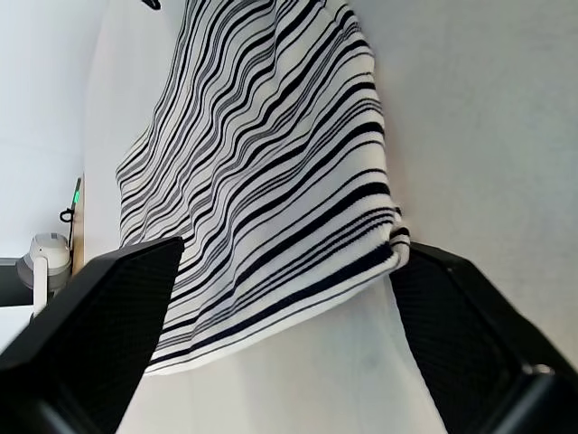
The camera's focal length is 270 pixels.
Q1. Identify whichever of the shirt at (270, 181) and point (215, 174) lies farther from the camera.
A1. Point (215, 174).

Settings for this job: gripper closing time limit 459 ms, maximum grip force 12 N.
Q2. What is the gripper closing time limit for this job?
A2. The gripper closing time limit is 459 ms.

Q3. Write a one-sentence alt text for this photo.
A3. A wrist-camera view of a two-fingered gripper at the edge of a black-and-white striped cloth on a pale surface.

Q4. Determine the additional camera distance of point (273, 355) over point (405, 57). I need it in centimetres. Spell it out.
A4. Three centimetres.

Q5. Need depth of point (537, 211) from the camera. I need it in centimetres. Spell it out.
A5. Eight centimetres.

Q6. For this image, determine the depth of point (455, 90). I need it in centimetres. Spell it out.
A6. Nine centimetres.

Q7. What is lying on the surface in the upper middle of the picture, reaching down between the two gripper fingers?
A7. It is a piece of striped fabric.

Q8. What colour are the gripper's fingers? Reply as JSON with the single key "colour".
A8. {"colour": "black"}

